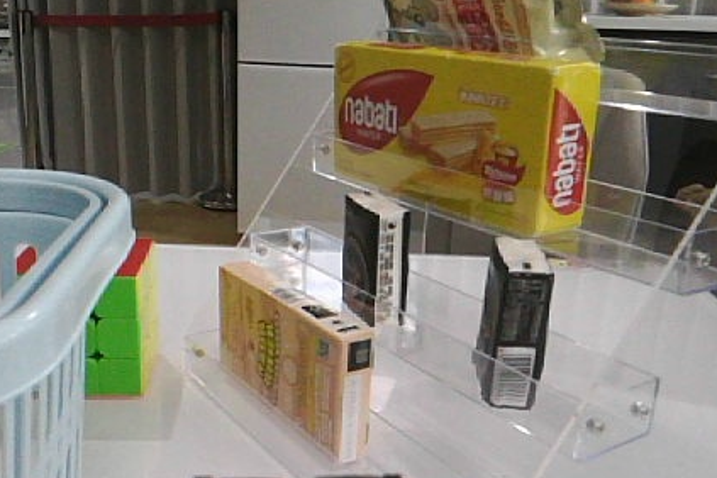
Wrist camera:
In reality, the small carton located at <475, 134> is 9.2 cm wide.
